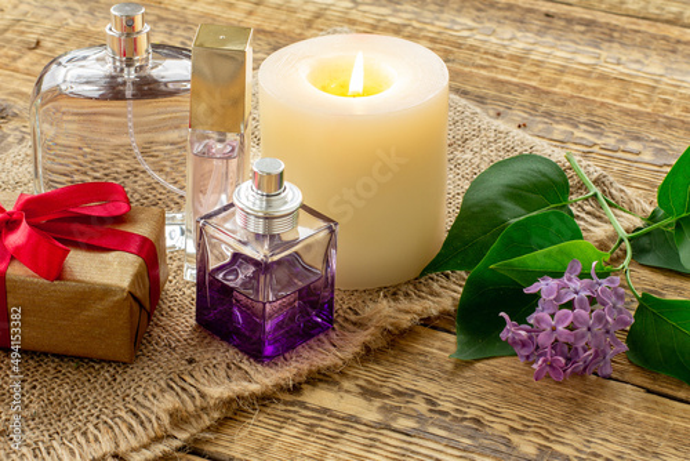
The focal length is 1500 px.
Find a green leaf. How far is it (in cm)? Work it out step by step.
Pixel: (500, 207)
Edges: (421, 273), (555, 163)
Span in the image = √((555 − 421)² + (273 − 163)²) = 173 px
Real span ≈ 7.1 cm
Depth = focal length × real span / span in the image = 1500 × 7.1 / 173 = 61.6 cm
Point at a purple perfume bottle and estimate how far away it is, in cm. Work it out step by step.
Pixel: (265, 267)
Edges: (262, 360), (269, 159)
Span in the image = √((269 − 262)² + (360 − 159)²) = 201 px
Real span ≈ 7.9 cm
Depth = focal length × real span / span in the image = 1500 × 7.9 / 201 = 59.0 cm
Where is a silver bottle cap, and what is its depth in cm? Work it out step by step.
Pixel: (268, 199)
Edges: (267, 158), (268, 233)
Span in the image = √((268 − 267)² + (233 − 158)²) = 75 px
Real span ≈ 2.9 cm
Depth = focal length × real span / span in the image = 1500 × 2.9 / 75 = 58.0 cm
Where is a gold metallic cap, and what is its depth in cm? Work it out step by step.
Pixel: (221, 79)
Edges: (218, 130), (222, 26)
Span in the image = √((222 − 218)² + (130 − 26)²) = 104 px
Real span ≈ 4.1 cm
Depth = focal length × real span / span in the image = 1500 × 4.1 / 104 = 59.1 cm
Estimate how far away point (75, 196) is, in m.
0.59
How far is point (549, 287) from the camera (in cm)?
55.9
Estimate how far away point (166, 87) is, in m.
0.64
